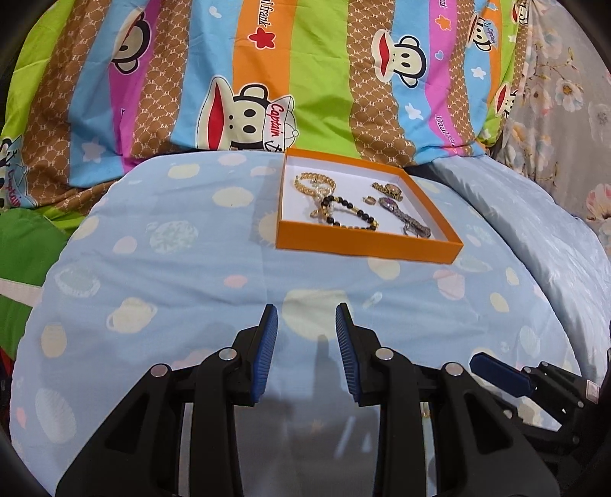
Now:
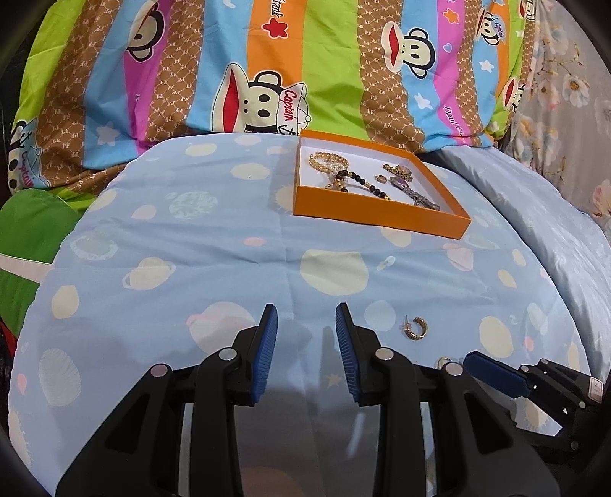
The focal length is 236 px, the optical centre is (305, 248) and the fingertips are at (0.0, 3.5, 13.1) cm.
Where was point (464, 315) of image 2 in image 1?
[454, 349]
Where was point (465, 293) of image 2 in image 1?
[455, 326]
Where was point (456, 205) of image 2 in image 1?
[448, 228]
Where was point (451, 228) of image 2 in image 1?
[442, 254]
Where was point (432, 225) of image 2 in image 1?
[422, 252]
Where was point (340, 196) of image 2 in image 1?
[325, 229]
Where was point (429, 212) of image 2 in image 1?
[419, 241]
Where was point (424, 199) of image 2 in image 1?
[414, 222]
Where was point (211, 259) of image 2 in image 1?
[191, 301]
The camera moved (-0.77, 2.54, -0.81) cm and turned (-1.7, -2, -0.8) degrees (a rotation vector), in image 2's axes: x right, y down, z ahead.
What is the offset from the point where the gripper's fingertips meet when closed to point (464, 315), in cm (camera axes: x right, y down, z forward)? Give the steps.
In image 1: (454, 349)
Lens distortion: too large to triangulate
Depth: about 16.5 cm
Right of the camera: about 13.9 cm
Down from the camera: about 5.9 cm
Offset = (right, down, depth) - fingertips = (13.9, 5.9, 16.5) - (0.0, 3.5, 13.1) = (13.9, 2.4, 3.4) cm
Would closing now pinch that exact spot? no
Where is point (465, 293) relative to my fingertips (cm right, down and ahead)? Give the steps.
In image 1: (455, 326)
Lens distortion: too large to triangulate
Depth: about 18.3 cm
Right of the camera: about 15.3 cm
Down from the camera: about 4.3 cm
Offset = (right, down, depth) - fingertips = (15.3, 4.3, 18.3) - (0.0, 3.5, 13.1) = (15.3, 0.8, 5.2) cm
Would closing now pinch that exact spot? no
